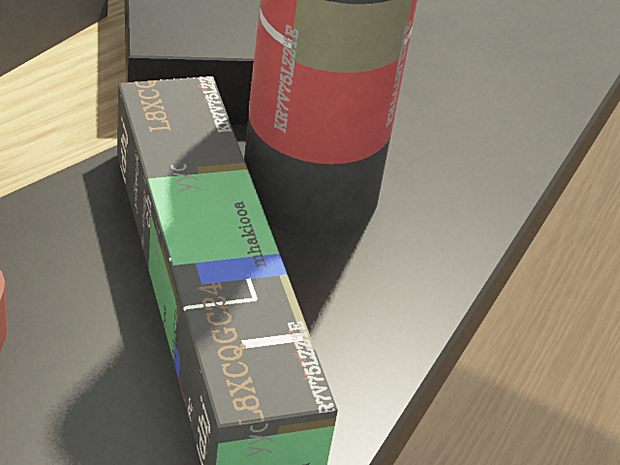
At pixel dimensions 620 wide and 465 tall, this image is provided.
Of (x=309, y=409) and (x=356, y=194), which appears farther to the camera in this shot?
(x=356, y=194)

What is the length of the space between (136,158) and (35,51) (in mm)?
124

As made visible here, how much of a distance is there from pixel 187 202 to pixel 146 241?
33 mm

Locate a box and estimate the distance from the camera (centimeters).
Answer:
(220,281), 47.9 centimeters

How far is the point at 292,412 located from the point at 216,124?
0.500 ft

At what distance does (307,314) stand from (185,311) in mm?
74

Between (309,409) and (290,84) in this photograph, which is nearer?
(309,409)

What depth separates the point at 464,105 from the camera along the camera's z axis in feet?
2.105

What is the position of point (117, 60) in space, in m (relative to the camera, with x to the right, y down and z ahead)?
(-0.092, -0.082, 0.636)

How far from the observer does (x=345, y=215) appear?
556 mm

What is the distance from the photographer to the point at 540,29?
69.9cm

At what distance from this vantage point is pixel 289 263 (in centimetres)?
54.7

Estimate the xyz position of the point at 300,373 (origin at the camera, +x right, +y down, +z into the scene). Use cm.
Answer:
(-0.3, 4.7, 45.1)

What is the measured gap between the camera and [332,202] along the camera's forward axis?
54.9cm

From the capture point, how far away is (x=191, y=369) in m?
0.466

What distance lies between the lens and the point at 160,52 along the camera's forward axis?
1.908ft

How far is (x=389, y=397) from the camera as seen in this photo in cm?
49.9

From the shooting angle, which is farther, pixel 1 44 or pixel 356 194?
pixel 1 44
